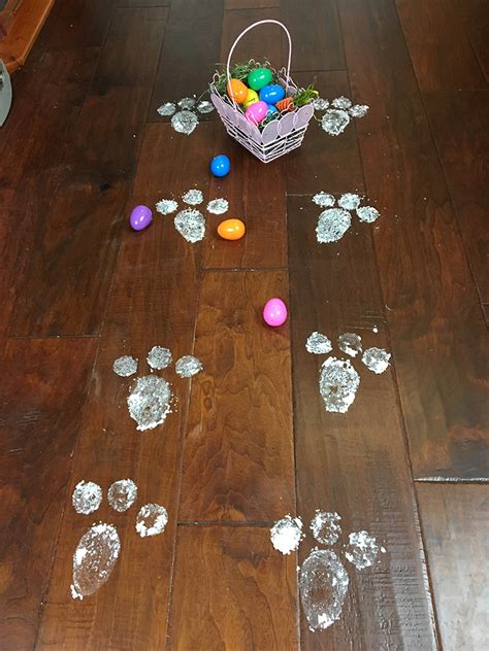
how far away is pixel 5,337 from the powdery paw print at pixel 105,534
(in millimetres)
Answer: It's about 431 millimetres.
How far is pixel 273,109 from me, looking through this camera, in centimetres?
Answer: The camera is 158.3 centimetres from pixel 273,109.
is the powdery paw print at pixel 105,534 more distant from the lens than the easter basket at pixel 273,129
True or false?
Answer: false
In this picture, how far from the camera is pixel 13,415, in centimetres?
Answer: It's 134.4 centimetres away.
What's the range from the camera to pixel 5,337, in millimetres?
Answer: Somewhere near 1438 millimetres.
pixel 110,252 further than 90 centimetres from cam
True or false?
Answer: true
